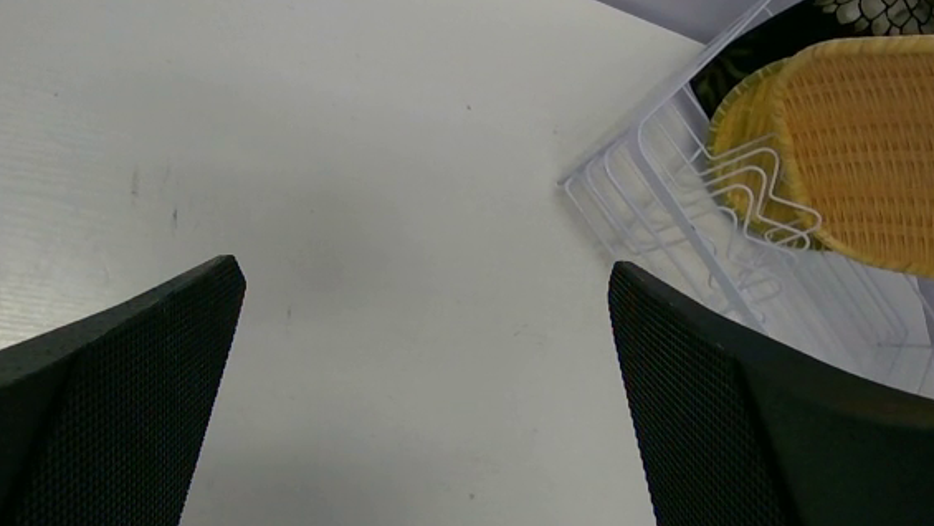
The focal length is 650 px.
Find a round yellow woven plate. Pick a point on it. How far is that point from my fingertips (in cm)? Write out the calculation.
Where the fingertips would meet: at (421, 269), depth ≈ 14.9 cm
Round yellow woven plate: at (873, 114), depth ≈ 48.5 cm
Forward = object depth - fingertip depth = 48.5 - 14.9 = 33.6 cm
Right of the fingertips ≈ 32.9 cm
Down from the fingertips ≈ -7.7 cm
Distance = √(forward² + right² + down²) = √(33.6² + 32.9² + (-7.7)²) = 47.7 cm
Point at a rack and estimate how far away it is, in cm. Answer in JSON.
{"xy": [885, 311], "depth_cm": 68.7}
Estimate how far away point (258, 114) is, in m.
0.407
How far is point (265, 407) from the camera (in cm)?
36.1
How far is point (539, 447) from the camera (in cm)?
43.9
